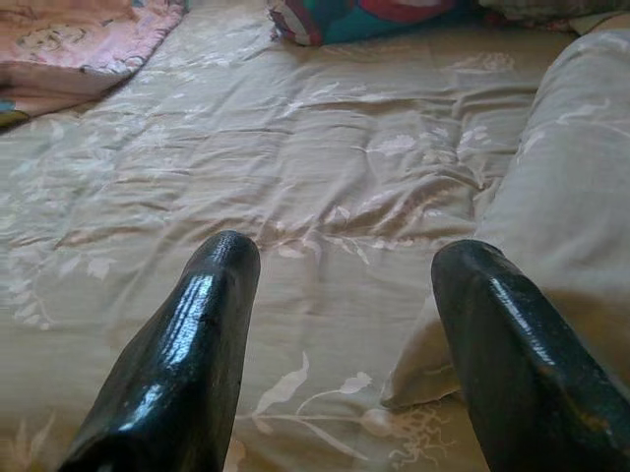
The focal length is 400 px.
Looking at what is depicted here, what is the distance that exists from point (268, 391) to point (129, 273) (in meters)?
0.237

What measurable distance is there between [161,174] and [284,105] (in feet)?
0.862

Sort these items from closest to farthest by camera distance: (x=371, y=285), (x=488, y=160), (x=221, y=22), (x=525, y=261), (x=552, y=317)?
(x=552, y=317) → (x=525, y=261) → (x=371, y=285) → (x=488, y=160) → (x=221, y=22)

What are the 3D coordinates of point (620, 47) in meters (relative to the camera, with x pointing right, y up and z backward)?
(0.403, 0.244, -0.512)

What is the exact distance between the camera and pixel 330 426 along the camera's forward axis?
32.8 centimetres

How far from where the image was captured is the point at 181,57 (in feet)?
3.055

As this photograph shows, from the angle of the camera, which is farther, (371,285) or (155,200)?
(155,200)

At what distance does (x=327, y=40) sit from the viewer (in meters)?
0.880

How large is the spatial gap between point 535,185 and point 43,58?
43.28 inches

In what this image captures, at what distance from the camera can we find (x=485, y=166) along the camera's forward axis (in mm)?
564

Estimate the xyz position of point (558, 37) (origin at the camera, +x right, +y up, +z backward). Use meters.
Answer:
(0.499, 0.399, -0.793)

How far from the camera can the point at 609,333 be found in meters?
0.255

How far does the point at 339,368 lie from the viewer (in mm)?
360

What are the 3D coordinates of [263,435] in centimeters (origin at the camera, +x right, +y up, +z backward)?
(-4.3, -17.0, -33.2)

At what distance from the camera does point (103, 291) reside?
1.501 ft

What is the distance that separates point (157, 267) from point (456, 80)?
616mm

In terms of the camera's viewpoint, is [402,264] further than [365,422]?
Yes

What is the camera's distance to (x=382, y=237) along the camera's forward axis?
0.475m

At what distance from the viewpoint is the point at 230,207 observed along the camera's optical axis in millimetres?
543

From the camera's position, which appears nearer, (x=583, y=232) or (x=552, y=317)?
(x=552, y=317)

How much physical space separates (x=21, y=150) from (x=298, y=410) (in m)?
0.697

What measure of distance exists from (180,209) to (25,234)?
0.215 metres

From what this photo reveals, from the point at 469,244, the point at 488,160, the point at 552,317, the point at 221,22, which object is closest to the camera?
the point at 552,317
